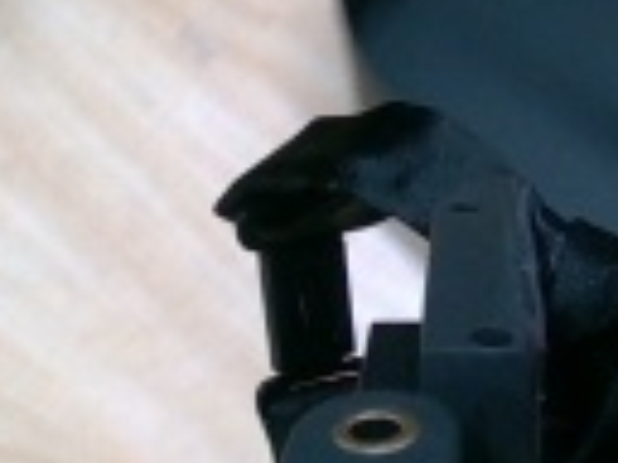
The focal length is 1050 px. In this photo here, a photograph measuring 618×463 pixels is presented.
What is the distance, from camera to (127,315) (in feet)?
0.81

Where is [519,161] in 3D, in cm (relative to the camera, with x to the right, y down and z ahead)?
(5.2, -1.7, 25.4)

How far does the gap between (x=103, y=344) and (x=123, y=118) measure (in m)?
0.07

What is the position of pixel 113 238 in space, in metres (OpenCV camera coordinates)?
(-0.045, 0.002, 0.261)

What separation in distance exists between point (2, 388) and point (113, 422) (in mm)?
27

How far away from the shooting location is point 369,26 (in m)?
0.29

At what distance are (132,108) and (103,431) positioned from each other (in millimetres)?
95

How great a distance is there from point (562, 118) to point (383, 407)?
0.656ft

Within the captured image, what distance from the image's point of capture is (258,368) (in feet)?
0.76

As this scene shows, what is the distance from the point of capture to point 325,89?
28.2cm

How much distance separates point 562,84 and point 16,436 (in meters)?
0.15

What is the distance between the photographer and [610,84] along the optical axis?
0.26 meters

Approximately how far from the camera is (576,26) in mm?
280

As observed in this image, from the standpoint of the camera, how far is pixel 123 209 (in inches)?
10.49

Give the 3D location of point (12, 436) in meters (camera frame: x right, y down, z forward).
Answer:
(-0.060, 0.043, 0.232)

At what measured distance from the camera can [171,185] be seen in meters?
0.27

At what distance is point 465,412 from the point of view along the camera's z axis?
0.07 metres
